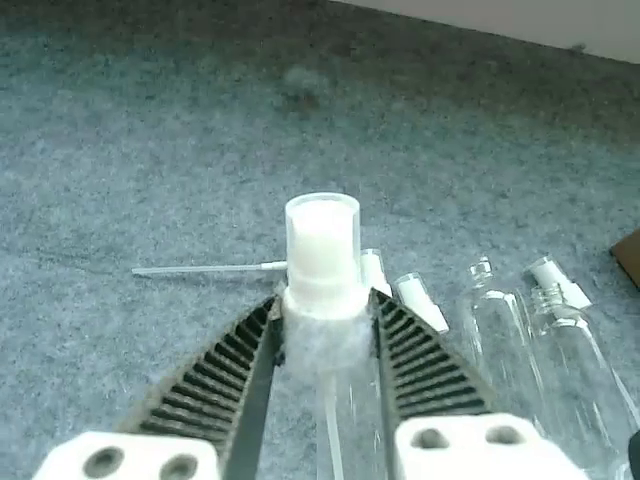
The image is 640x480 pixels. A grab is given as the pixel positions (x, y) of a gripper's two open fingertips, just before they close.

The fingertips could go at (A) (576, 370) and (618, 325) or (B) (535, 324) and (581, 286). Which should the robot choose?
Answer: B

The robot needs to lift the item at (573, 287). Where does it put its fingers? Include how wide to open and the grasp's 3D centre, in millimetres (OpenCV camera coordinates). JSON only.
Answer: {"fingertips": [[521, 306], [572, 271]], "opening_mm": 53, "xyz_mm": [159, 36, 316]}

